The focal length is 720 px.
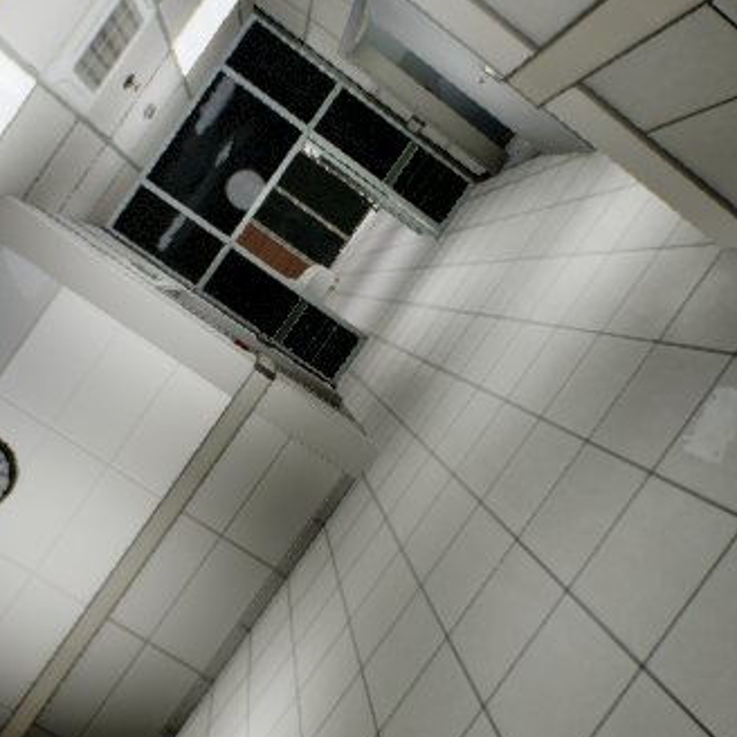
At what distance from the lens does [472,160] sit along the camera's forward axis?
8.17 meters

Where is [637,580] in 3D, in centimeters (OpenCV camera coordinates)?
(83, 66, 228)

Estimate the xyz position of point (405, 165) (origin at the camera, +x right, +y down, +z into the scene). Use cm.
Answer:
(43, -245, 863)

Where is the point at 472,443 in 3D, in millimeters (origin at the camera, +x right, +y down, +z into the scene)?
(574, 417, 4042)

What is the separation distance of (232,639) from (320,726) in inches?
87.5

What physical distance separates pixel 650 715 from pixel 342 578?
2786 mm

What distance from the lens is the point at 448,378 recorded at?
16.9 feet

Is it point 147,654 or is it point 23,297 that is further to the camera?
point 147,654

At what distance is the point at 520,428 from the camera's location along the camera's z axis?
364 centimetres

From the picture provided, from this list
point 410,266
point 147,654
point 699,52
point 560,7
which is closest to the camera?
point 699,52

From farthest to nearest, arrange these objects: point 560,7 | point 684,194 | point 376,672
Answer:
point 376,672 > point 684,194 > point 560,7

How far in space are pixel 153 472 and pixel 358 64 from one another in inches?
191

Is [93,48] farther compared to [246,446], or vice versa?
[246,446]

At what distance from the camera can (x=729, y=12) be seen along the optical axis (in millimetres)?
1842

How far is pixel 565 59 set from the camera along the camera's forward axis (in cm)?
240

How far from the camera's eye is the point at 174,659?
219 inches

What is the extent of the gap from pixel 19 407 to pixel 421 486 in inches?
118

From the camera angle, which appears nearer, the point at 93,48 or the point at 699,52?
the point at 699,52

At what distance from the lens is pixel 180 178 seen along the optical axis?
8.27 meters

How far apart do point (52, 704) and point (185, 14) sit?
5.70 metres

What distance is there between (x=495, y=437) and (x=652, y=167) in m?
1.61

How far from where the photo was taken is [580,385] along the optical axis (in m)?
3.37

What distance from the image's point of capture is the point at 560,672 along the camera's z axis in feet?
7.61
